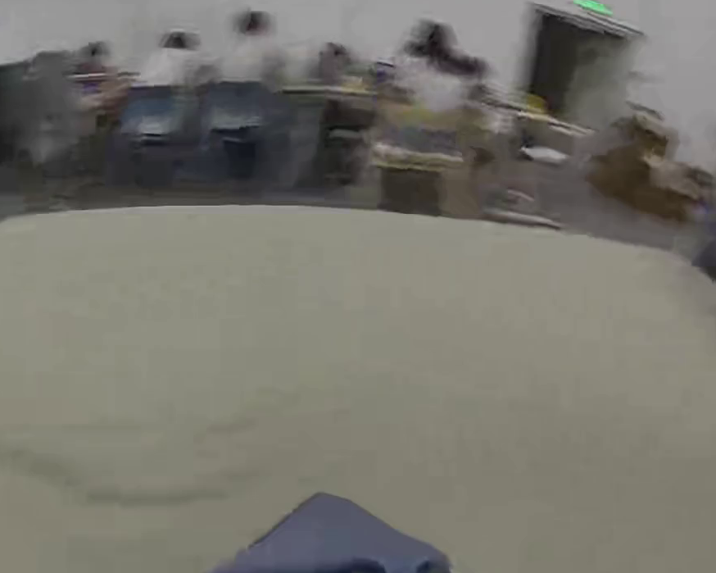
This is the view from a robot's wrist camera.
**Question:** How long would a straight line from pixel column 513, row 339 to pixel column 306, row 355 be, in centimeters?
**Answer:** 29.0cm

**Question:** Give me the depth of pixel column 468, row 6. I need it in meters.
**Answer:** 5.026m

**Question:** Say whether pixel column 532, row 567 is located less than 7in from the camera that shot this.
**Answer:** No

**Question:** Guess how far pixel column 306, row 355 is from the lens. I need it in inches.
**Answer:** 22.1in

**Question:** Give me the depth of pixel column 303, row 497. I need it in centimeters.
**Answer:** 36.3cm

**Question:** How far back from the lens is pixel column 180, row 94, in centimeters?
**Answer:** 285.1cm

